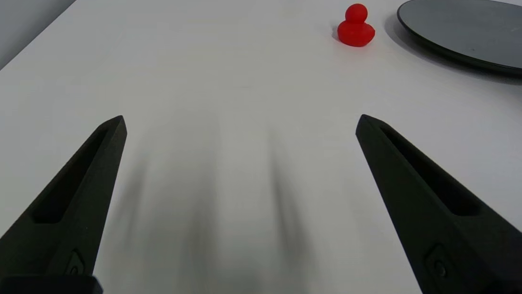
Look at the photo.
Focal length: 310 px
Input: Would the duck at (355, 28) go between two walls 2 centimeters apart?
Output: no
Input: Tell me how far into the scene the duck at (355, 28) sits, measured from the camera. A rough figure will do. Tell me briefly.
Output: That's 38 centimeters.
